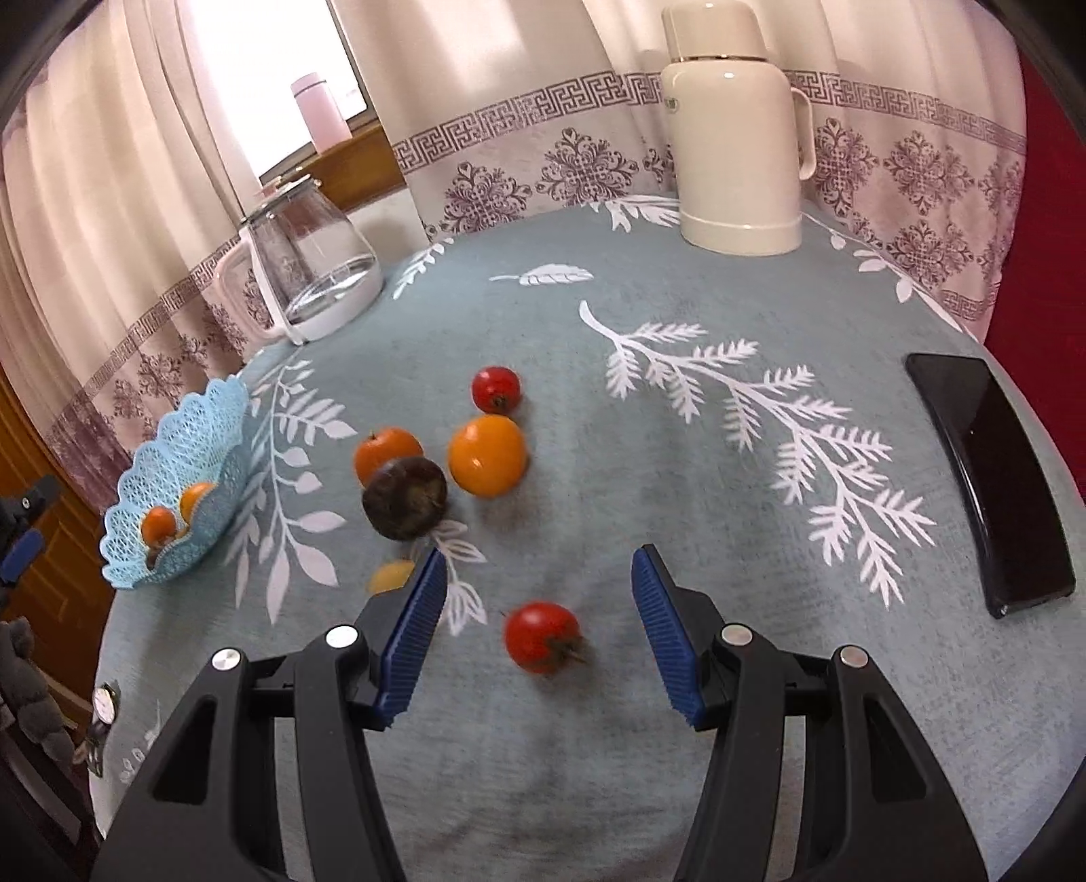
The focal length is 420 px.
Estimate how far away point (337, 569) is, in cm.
20.3
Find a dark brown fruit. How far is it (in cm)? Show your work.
Location: (405, 497)
Opposite edges: (404, 457), (404, 540)
Apparent size = 540 - 457 = 83 px
True size ≈ 4.0 cm
Distance from the camera = focal length * true size / apparent size = 420 * 4.0 / 83 = 20.2 cm
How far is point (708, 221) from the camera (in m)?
0.313
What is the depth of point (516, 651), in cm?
13.4
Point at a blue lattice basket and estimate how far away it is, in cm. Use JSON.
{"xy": [197, 445], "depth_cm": 31.6}
